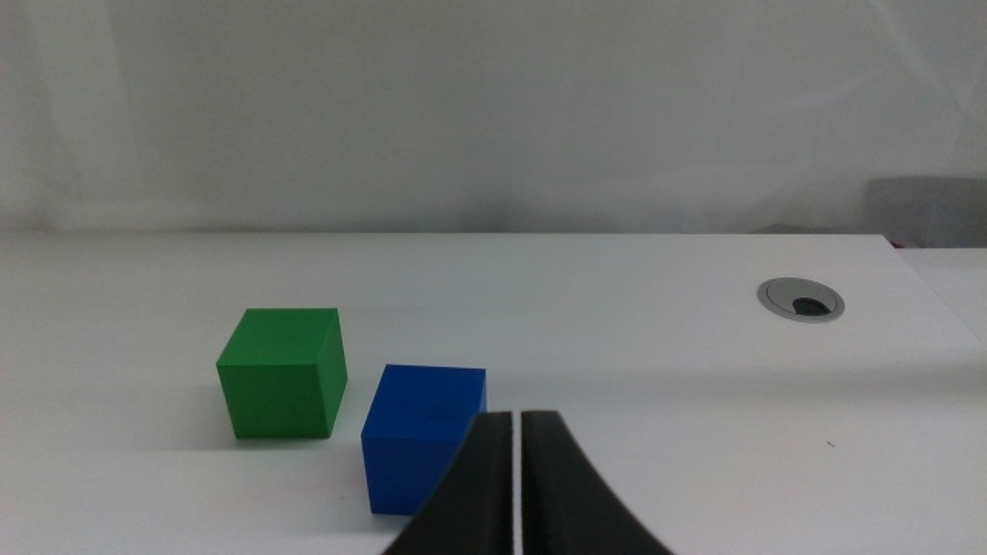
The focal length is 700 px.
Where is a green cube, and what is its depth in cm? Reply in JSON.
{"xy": [282, 361], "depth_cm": 34.6}
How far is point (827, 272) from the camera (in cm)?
52.0
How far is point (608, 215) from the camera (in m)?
0.59
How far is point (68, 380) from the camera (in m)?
0.41
